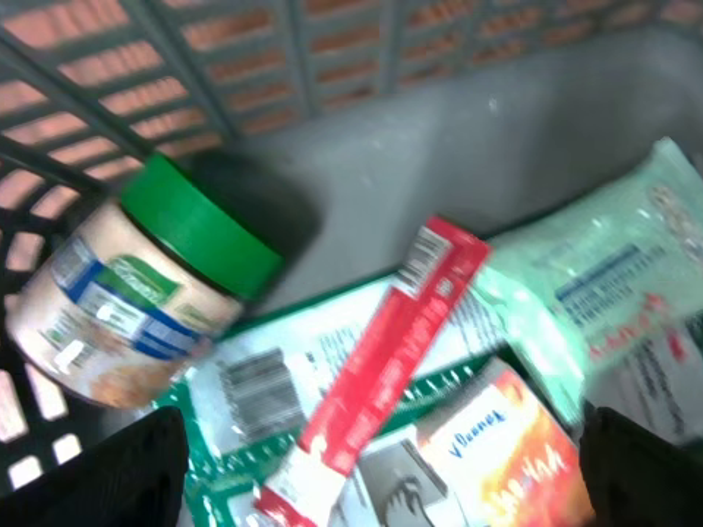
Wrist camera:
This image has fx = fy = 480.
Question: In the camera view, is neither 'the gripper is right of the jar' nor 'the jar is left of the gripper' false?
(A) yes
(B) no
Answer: (A)

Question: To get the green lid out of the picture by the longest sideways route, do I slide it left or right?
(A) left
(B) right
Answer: (B)

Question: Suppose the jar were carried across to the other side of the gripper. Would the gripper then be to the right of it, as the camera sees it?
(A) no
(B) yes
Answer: (A)

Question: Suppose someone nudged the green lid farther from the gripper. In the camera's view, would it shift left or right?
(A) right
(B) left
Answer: (B)

